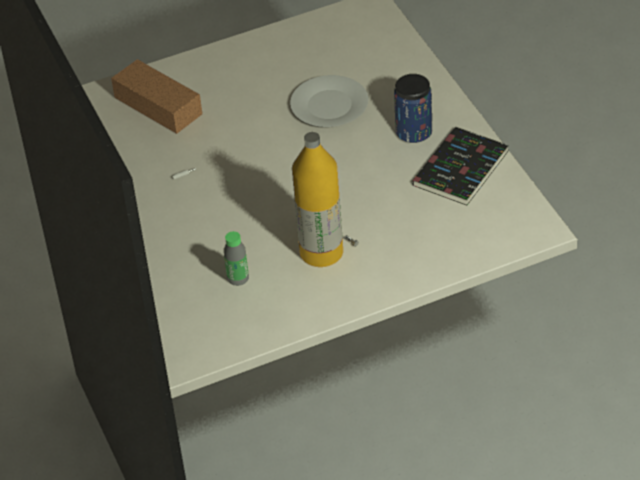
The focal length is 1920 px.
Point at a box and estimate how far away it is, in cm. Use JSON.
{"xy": [157, 96], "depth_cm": 413.5}
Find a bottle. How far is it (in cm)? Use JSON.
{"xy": [235, 259], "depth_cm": 375.6}
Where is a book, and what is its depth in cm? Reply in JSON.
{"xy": [460, 165], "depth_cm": 399.0}
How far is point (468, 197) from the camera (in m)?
3.922
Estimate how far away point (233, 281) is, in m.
3.803
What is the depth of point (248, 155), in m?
4.074
